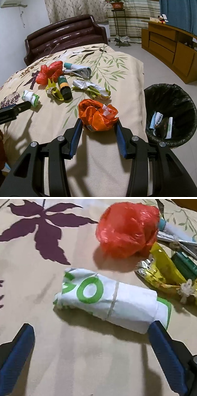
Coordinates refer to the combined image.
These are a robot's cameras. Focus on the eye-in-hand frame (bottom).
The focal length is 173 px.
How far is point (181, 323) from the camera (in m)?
0.139
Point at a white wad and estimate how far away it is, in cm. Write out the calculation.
Position in the image: (111, 301)
Edge pixels: (108, 321), (120, 282)
Apparent size = sqrt((120 - 108)^2 + (321 - 282)^2) = 41 px
Actual size ≈ 3.0 cm
Distance = focal length * actual size / apparent size = 173 * 3.0 / 41 = 12.7 cm
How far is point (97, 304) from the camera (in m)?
0.118
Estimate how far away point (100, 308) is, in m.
0.118
